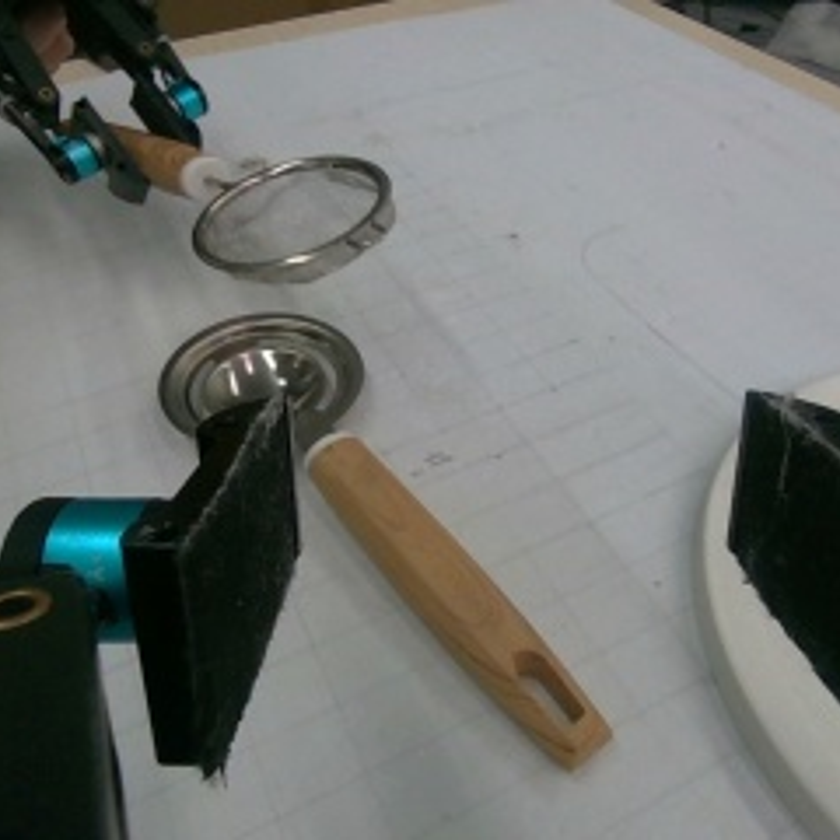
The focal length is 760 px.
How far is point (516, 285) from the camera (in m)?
0.338
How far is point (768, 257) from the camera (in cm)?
35.1
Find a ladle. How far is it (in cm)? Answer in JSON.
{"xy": [264, 355], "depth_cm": 29.1}
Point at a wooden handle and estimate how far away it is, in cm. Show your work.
Pixel: (449, 593)
Opposite edges: (322, 443), (588, 754)
Size in pixels = √((588 - 322)² + (754 - 443)²) = 409 px
Physical size ≈ 12.0 cm
Depth = focal length × physical size / size in pixels = 760 × 12.0 / 409 = 22.3 cm
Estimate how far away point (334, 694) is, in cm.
20.8
